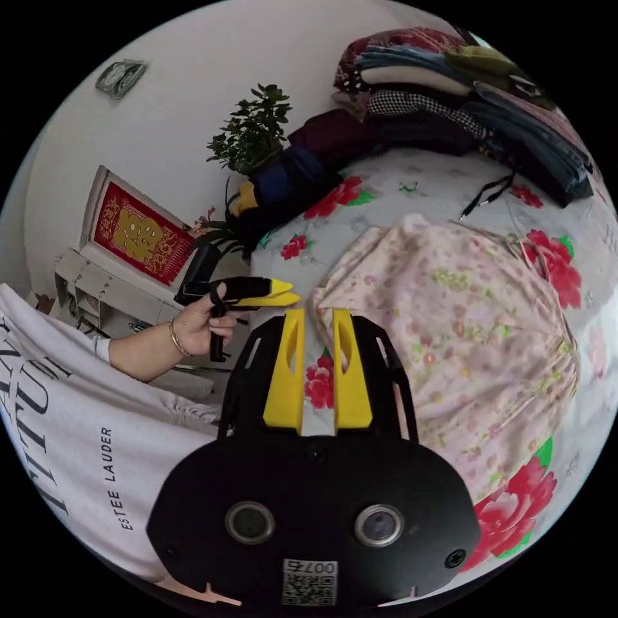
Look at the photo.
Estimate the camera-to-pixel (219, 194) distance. 119 centimetres
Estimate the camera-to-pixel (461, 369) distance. 22 centimetres
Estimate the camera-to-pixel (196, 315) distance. 32 centimetres
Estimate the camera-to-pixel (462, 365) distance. 22 centimetres
